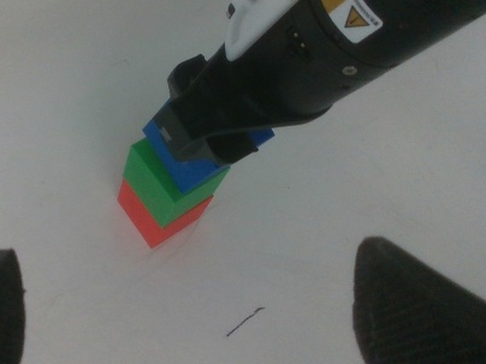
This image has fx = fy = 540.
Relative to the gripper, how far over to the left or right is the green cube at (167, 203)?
8 mm left

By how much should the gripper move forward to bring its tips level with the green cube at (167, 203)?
221 mm

